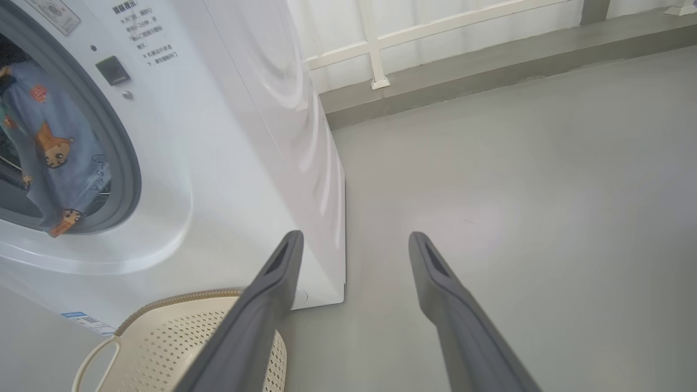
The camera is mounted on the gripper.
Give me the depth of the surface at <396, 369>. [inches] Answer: 16.8in.
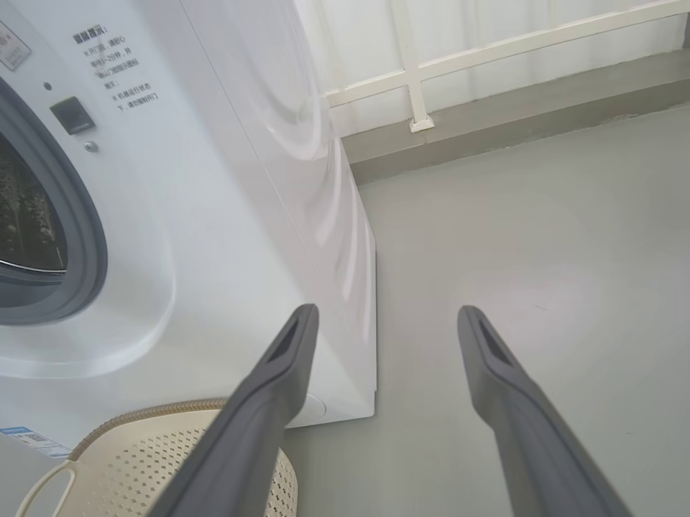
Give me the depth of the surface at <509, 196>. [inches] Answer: 32.4in.
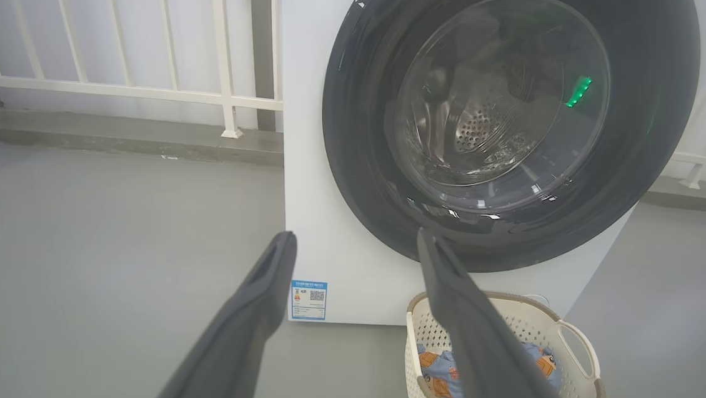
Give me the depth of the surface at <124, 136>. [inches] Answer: 50.0in.
